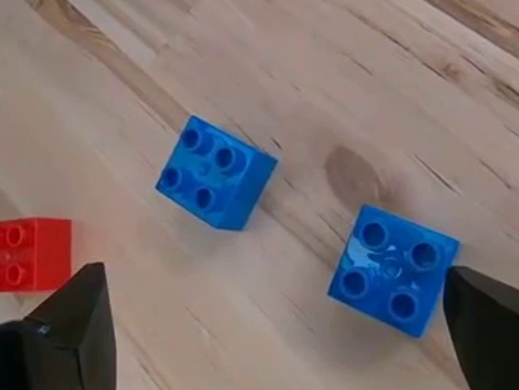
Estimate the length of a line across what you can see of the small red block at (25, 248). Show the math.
True size ≈ 3.1 cm
Edges: (25, 219), (25, 292)
Size in pixels = 292 - 219 = 73 px
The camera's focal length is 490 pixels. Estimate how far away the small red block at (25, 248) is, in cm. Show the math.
Depth = focal length * true size / size in pixels = 490 * 3.1 / 73 = 20.8 cm
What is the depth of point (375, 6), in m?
0.181
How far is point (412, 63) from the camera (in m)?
0.173
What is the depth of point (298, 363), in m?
0.178
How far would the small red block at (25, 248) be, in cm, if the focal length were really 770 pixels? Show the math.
Depth = focal length * true size / size in pixels = 770 * 3.1 / 73 = 32.7 cm
